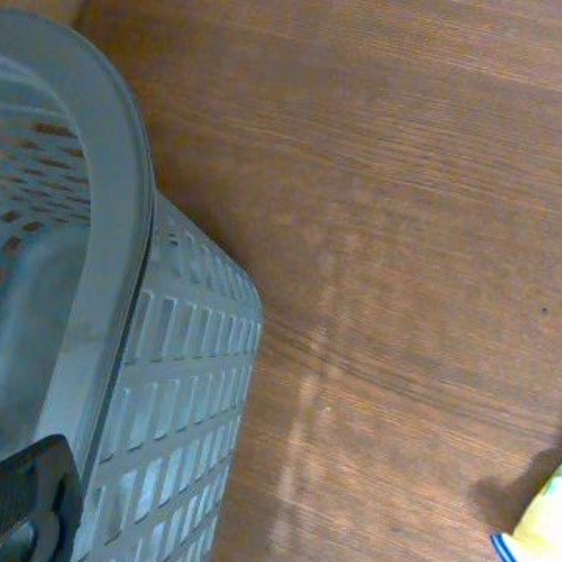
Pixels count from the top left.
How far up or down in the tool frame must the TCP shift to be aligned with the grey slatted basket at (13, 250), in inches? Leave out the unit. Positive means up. -3.5
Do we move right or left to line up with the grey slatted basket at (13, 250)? left
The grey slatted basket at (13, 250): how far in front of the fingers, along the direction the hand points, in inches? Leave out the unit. 12.6
